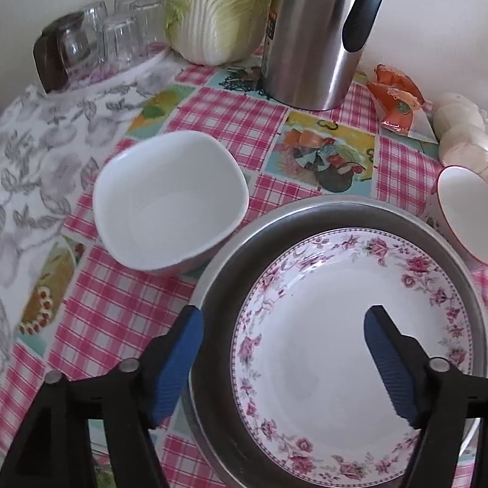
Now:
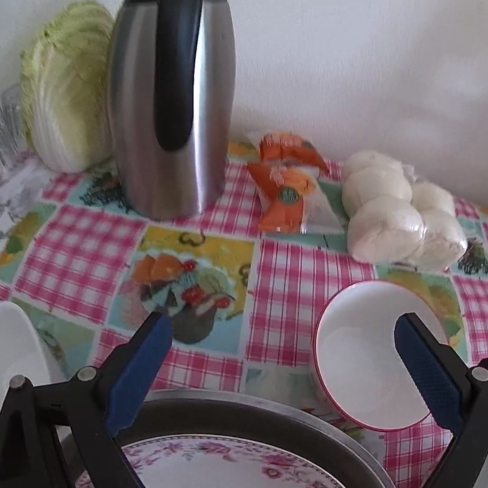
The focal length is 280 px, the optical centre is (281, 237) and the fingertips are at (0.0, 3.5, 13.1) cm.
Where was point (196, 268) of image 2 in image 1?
[334, 143]
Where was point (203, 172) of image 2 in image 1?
[336, 81]
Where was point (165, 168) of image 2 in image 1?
[310, 72]
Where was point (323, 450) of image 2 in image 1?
[446, 263]
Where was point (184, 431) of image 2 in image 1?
[365, 226]
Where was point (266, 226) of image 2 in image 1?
[385, 125]
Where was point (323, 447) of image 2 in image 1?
[448, 261]
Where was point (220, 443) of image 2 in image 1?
[384, 241]
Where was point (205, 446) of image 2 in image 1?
[372, 245]
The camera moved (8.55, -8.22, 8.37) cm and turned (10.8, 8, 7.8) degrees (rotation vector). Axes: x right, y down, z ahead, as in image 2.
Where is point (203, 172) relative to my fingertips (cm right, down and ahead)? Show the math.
In image 1: (336, 81)
Lens distortion: too large to triangulate
Estimated depth ≈ 26.5 cm
Right of the camera ≈ -7.7 cm
Down from the camera ≈ -6.4 cm
Offset = (right, down, depth) - fingertips = (-7.7, -6.4, 26.5) - (0.0, 3.5, 13.1) = (-7.7, -9.9, 13.4) cm
Is that point where the fingertips would close? no
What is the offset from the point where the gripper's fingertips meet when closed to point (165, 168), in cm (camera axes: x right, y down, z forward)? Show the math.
In image 1: (310, 72)
Lens distortion: too large to triangulate
Estimated depth ≈ 23.7 cm
Right of the camera ≈ -10.8 cm
Down from the camera ≈ -6.4 cm
Offset = (right, down, depth) - fingertips = (-10.8, -6.4, 23.7) - (0.0, 3.5, 13.1) = (-10.8, -9.9, 10.6) cm
Is that point where the fingertips would close? no
